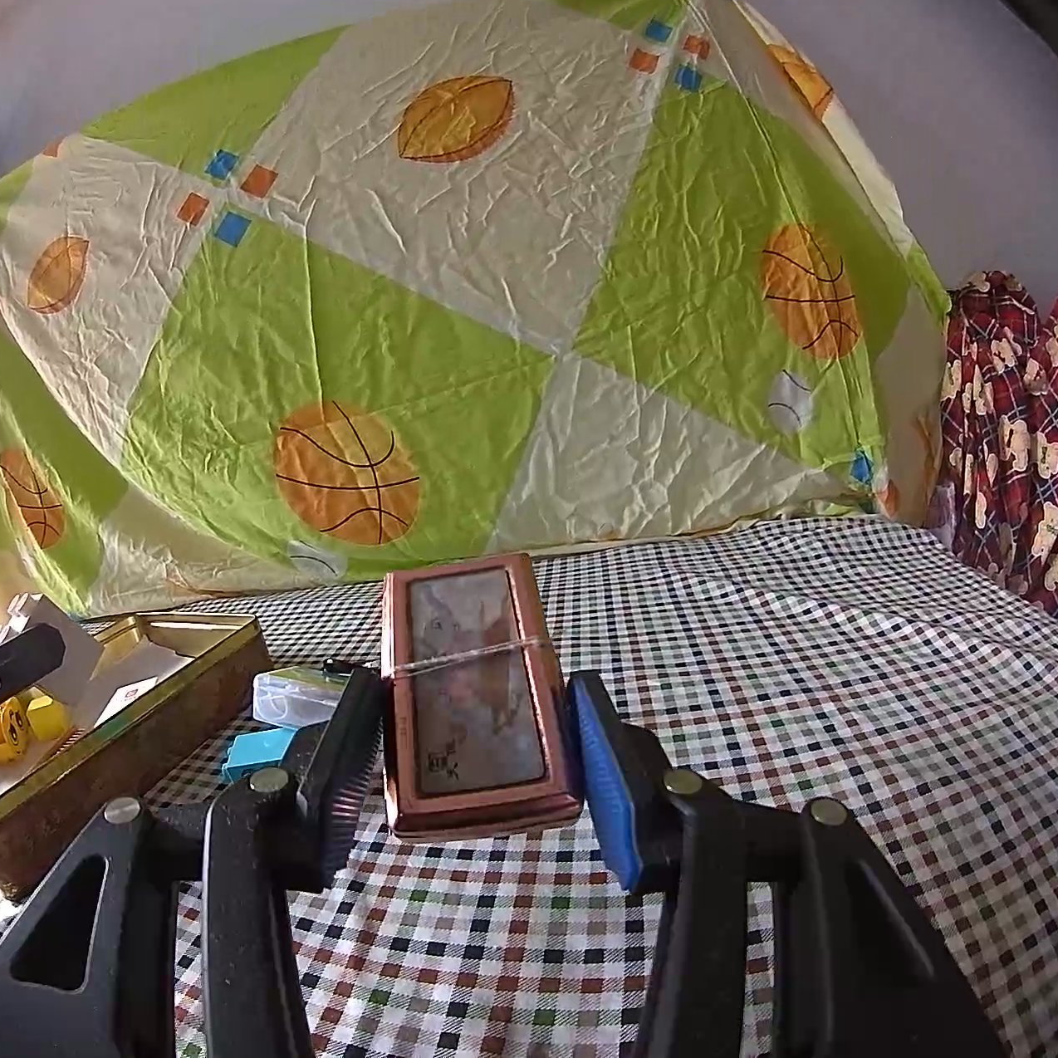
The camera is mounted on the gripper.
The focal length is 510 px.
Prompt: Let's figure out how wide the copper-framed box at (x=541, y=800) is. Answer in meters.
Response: approximately 0.040 meters

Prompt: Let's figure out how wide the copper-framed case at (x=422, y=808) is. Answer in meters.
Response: approximately 0.040 meters

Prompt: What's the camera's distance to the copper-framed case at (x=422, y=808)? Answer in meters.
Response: approximately 0.095 meters

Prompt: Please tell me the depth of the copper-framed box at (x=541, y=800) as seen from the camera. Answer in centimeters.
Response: approximately 9.3 centimeters

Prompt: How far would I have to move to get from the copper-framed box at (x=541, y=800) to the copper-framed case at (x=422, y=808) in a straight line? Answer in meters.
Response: approximately 0.024 meters

